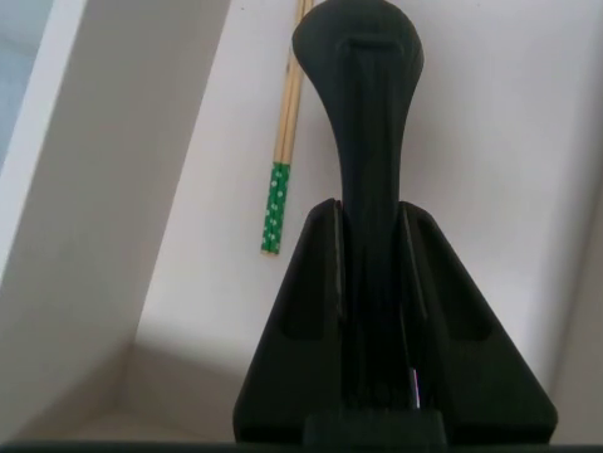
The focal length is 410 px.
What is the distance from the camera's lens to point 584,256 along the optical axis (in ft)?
0.912

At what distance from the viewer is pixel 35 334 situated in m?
0.257

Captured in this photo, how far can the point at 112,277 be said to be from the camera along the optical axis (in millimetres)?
309

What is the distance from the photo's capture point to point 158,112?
0.309m

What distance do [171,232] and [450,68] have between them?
0.264 metres

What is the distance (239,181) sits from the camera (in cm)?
35.5

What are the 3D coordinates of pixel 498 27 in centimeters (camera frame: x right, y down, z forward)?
(15.2, -15.5, 30.3)

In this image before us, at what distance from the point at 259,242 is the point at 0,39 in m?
0.523

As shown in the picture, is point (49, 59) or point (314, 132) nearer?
point (49, 59)

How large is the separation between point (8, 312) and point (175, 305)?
13.0 centimetres

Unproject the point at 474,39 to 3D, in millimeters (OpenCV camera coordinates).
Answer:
(135, -146, 309)

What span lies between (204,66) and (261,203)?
0.399 feet

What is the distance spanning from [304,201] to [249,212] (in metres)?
0.048

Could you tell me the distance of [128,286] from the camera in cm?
32.9

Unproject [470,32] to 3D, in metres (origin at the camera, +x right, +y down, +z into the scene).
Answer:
(0.132, -0.152, 0.308)

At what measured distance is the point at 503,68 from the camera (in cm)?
30.8

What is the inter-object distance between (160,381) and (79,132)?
0.209 m

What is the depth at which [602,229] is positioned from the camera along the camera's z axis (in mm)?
262

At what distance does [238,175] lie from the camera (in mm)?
355

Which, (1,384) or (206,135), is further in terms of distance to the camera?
(206,135)
